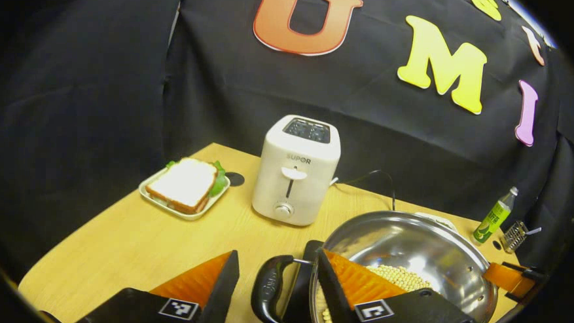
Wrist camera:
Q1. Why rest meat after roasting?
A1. Resting lets the meat keep more of its juices when it is cut.

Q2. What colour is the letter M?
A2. Yellow

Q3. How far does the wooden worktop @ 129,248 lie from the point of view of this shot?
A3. 19.5 centimetres

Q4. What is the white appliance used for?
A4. It is used for toasting slices of bread.

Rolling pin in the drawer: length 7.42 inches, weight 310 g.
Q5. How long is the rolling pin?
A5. 7.42 inches

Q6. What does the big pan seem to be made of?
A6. It seems to be made of shiny metal.

